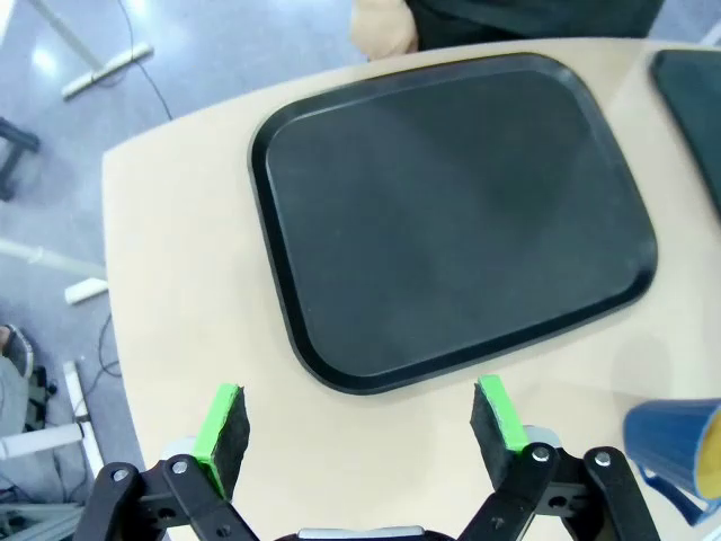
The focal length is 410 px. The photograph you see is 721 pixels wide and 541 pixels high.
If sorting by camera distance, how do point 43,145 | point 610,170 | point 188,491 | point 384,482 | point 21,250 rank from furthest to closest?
1. point 43,145
2. point 21,250
3. point 610,170
4. point 384,482
5. point 188,491

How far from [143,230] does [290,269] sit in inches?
6.11

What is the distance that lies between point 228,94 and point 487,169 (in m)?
1.322

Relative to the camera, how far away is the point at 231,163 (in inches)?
14.09

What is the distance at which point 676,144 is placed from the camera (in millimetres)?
343

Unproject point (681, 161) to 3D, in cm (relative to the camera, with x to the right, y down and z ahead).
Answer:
(35.9, -13.0, 34.0)

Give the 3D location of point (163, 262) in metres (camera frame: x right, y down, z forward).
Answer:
(-0.178, -0.015, 0.344)

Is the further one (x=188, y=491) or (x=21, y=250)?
(x=21, y=250)

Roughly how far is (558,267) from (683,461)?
19.5cm

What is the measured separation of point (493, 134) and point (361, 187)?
0.135 m

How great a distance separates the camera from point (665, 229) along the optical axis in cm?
32.9

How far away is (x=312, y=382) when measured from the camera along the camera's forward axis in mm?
322

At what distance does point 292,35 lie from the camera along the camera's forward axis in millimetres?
1386

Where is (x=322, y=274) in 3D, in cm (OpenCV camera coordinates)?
(-3.0, -0.4, 33.2)

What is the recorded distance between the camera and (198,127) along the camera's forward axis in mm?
367

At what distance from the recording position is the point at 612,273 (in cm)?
32.1

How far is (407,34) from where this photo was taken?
17.29 inches

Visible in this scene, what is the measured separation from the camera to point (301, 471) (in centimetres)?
31.0

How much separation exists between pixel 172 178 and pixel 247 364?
0.192 meters

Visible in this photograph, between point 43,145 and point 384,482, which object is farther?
point 43,145

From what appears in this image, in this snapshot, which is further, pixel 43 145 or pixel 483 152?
pixel 43 145

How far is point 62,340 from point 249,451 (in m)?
1.382

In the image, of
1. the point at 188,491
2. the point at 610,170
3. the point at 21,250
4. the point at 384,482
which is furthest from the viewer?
the point at 21,250
